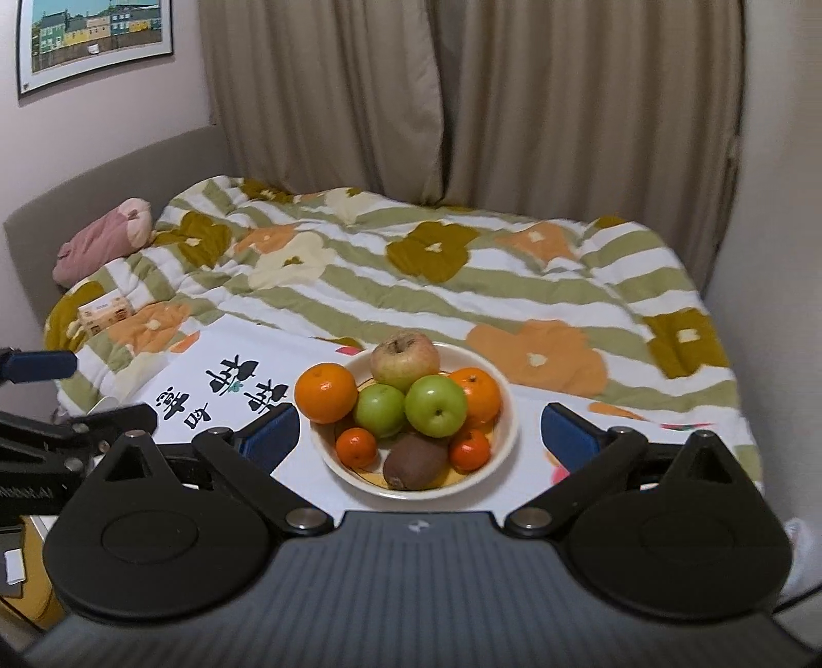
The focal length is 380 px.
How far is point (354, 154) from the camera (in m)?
1.377
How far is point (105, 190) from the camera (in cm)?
97.9
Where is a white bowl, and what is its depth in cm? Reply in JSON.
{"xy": [509, 427], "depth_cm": 33.7}
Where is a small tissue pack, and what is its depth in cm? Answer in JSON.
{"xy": [106, 311], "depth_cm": 77.4}
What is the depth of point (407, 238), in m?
1.112
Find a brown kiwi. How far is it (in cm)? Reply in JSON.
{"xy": [415, 461], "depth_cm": 30.1}
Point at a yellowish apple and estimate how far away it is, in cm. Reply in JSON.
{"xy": [405, 361], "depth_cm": 36.9}
